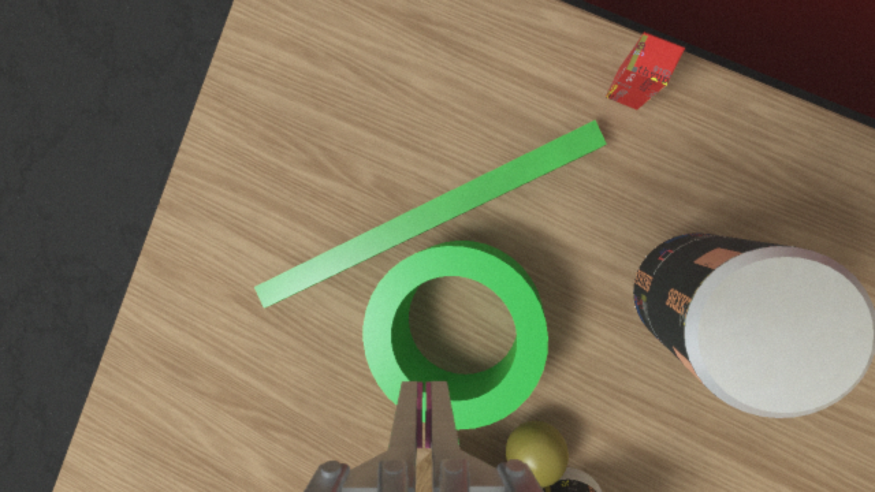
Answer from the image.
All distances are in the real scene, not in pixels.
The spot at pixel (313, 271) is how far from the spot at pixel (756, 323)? 0.257 meters
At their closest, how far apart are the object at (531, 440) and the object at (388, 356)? 0.020 meters
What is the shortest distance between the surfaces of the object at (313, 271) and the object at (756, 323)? 0.071 meters
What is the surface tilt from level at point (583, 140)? 0°
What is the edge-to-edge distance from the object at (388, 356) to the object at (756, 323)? 0.057 meters
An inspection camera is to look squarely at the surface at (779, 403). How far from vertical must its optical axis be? 0°
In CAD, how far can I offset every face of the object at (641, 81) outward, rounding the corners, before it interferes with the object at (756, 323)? 0.083 meters
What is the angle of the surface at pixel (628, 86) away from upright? 0°
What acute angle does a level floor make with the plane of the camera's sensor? 11°
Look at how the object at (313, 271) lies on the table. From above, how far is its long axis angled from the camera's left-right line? 26°
